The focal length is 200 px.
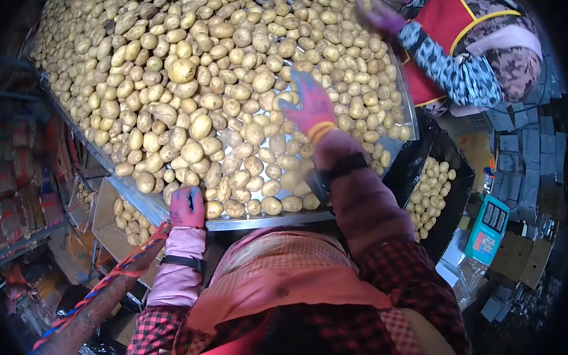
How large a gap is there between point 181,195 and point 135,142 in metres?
0.178

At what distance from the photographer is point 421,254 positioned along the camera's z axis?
8.26 inches

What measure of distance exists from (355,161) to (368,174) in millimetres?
42

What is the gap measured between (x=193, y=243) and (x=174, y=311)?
167mm

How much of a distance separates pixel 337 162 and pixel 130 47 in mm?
502

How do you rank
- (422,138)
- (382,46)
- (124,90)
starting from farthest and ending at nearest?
(422,138)
(382,46)
(124,90)

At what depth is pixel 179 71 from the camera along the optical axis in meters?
0.337

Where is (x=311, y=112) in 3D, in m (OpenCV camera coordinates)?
(0.055, -0.130, 0.380)

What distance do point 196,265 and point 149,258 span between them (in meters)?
0.115

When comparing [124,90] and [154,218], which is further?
[154,218]

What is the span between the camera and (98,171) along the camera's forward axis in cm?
63.2

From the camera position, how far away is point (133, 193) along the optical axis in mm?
430

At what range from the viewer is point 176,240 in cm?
36.9

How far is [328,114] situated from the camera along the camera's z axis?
391mm

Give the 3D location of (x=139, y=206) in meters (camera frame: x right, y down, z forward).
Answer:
(-0.399, 0.081, 0.442)

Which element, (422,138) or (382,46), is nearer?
(382,46)

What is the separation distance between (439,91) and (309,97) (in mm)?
434

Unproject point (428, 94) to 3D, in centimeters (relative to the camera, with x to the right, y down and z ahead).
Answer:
(45.8, -26.1, 46.3)

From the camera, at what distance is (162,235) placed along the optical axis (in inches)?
14.75

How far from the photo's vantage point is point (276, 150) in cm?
49.3

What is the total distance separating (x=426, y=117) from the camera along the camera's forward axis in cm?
51.8

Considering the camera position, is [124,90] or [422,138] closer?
[124,90]

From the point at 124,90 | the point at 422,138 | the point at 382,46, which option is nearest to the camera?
the point at 124,90
